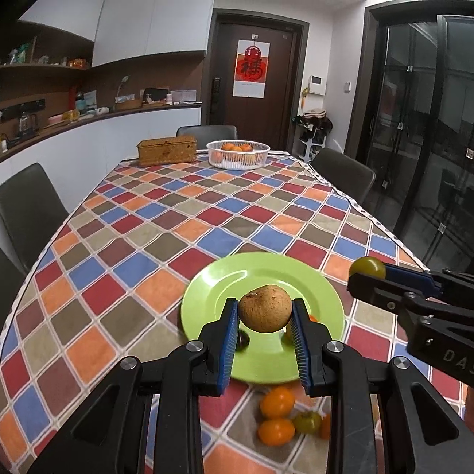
**Subtracting the camera distance of the brown round fruit @ (265, 308) from that of the dark plum, is the result negative or positive?**
positive

**If the photo were flipped upside down, which of the green tomato @ (307, 422) or the brown round fruit @ (265, 308) would end up nearer the top edge?**
the green tomato

